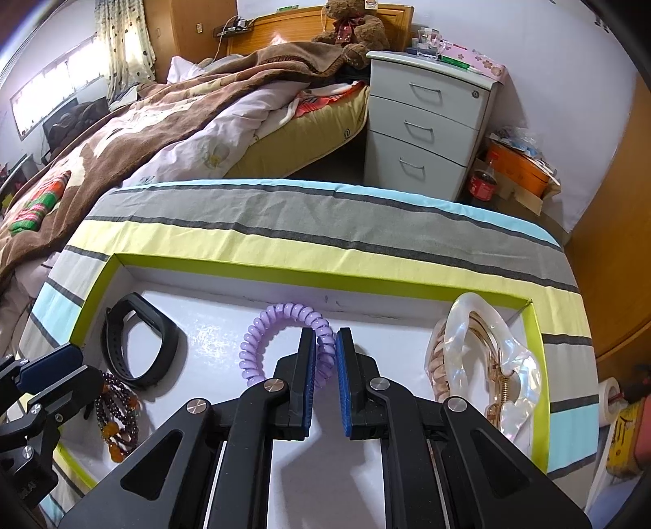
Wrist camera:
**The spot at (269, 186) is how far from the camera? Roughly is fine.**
21 centimetres

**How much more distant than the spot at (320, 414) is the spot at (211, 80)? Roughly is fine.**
67 centimetres

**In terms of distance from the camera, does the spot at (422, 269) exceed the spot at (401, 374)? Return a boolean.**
true

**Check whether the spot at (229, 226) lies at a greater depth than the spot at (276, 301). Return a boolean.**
true

